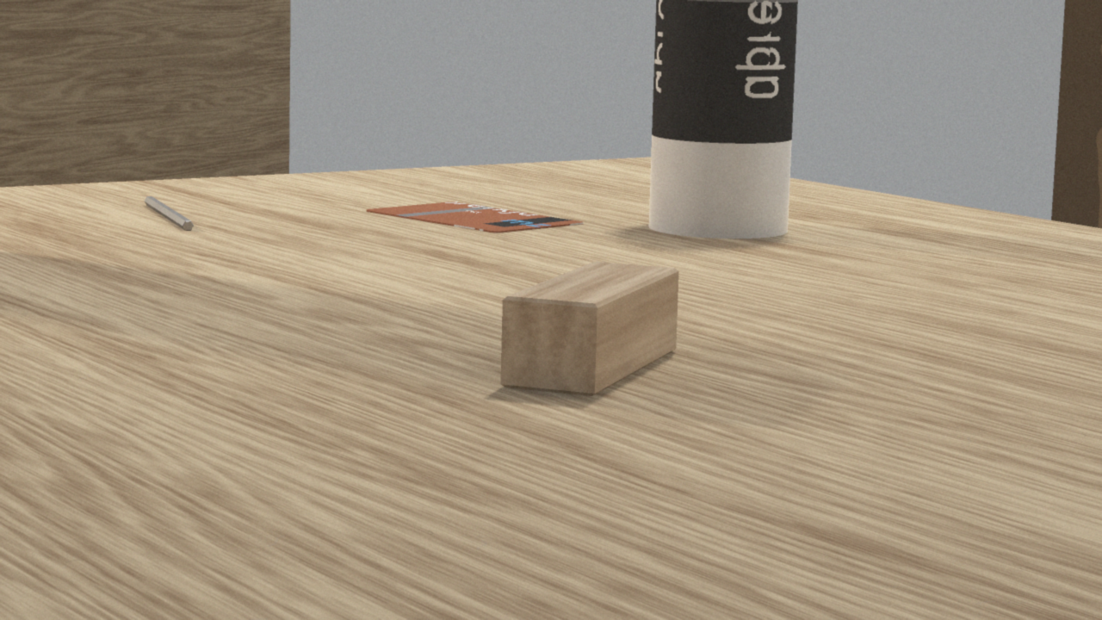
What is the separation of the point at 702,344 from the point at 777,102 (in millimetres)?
269

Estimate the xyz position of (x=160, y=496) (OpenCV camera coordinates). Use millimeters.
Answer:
(-89, 42, 535)

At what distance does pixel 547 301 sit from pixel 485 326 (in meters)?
0.11

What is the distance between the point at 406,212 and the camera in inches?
40.94

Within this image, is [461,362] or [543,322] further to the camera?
[461,362]

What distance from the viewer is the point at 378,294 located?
82.1 cm

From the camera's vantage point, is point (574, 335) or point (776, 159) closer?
point (574, 335)

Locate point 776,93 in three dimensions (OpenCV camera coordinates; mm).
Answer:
(95, -91, 987)

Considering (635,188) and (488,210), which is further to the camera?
(635,188)

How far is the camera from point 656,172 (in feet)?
3.29

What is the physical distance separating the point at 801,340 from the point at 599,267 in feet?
0.25

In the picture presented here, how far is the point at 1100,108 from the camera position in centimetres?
401.5

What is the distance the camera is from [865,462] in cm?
58.7

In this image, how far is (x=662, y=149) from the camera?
1.00m

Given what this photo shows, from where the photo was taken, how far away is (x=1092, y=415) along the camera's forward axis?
0.65m

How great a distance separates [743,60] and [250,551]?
1.735ft

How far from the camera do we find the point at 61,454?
0.57 meters
